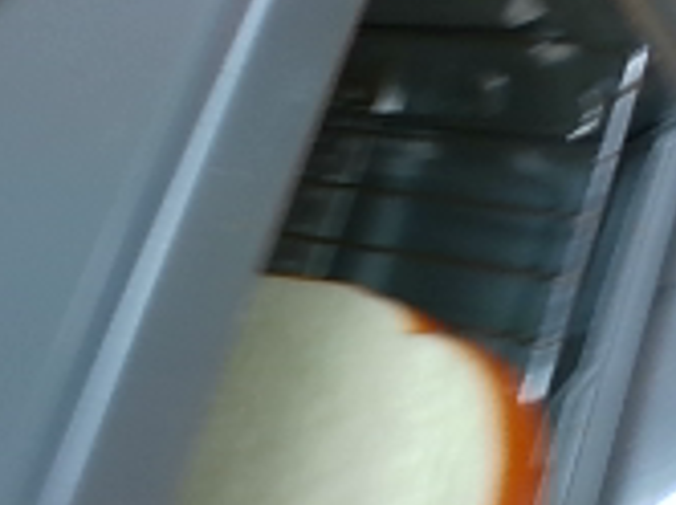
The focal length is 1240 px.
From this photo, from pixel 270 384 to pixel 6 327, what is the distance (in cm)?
9.4

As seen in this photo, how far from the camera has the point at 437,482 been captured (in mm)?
282

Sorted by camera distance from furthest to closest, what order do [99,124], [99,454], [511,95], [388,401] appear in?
[511,95] > [388,401] > [99,124] > [99,454]

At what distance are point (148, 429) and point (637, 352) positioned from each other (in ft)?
0.593

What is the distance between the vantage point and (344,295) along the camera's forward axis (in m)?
0.317

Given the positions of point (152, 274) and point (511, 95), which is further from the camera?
point (511, 95)

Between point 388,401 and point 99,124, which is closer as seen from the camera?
point 99,124

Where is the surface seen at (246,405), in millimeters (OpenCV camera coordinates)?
(-23, 39, 315)

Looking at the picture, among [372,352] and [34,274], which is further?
[372,352]

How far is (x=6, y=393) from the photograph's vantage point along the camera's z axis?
228 mm

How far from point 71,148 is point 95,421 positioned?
59 millimetres

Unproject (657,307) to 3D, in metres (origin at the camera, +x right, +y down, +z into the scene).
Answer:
(0.093, 0.016, 0.366)

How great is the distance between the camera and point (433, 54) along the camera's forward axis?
389mm

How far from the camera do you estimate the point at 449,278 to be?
1.338 feet

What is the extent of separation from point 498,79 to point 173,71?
0.545 feet

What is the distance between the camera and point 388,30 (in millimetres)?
386

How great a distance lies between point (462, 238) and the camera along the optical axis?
0.413m

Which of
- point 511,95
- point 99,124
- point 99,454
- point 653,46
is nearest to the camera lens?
point 99,454

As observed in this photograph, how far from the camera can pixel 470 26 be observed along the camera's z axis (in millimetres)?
366

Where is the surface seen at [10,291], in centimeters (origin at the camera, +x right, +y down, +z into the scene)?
(-6.3, 0.7, 23.9)

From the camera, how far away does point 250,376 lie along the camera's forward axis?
0.319 meters

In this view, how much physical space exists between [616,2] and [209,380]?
0.163 m

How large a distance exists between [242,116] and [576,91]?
0.536 feet
